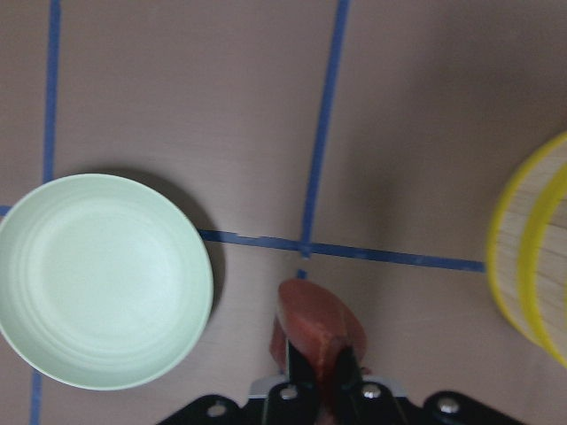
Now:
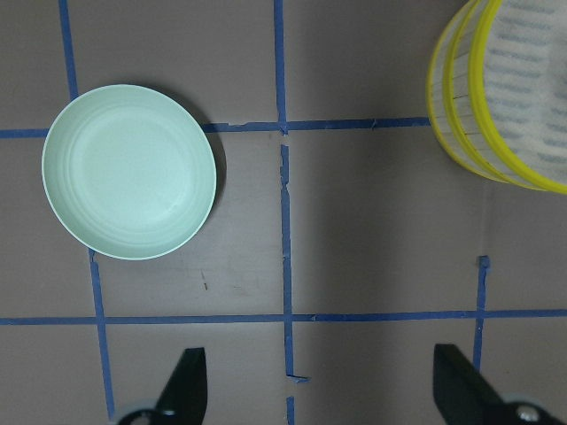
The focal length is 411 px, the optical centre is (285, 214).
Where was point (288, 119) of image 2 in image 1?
[313, 239]
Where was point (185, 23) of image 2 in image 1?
[201, 104]
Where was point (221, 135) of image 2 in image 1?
[225, 246]
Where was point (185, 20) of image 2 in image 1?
[201, 101]
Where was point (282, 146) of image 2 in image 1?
[299, 271]
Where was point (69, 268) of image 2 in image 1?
[6, 377]
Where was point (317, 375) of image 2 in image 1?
out of view
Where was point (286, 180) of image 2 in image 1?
hidden
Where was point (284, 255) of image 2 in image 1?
hidden
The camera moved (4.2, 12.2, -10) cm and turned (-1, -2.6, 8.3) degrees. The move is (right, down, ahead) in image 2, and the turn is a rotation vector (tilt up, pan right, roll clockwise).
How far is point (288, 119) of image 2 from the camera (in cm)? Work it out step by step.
Match in image 1: (313, 239)
Lens distortion: small
With the camera's turn undone = (313, 239) rotated by (1, 2.6, -8.3) degrees = (335, 226)
Shift in y = 226 - 119 = 107 px
Pixels from centre = 226 - 214 = 12 px
Depth = (focal length * move down - pixels from centre * move ahead) / shift = (411 * 12.2 - 12 * (-10)) / 107 = (5014.2 - (-120)) / 107 = 5134.2 / 107 = 48.0 cm
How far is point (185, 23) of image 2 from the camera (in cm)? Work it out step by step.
Match in image 1: (201, 104)
Lens distortion: small
With the camera's turn undone = (201, 104) rotated by (1, 2.6, -8.3) degrees = (204, 109)
Shift in y = 109 - 23 = 86 px
Pixels from centre = 109 - 214 = -105 px
Depth = (focal length * move down - pixels from centre * move ahead) / shift = (411 * 12.2 - (-105) * (-10)) / 86 = (5014.2 - 1050) / 86 = 3964.2 / 86 = 46.1 cm
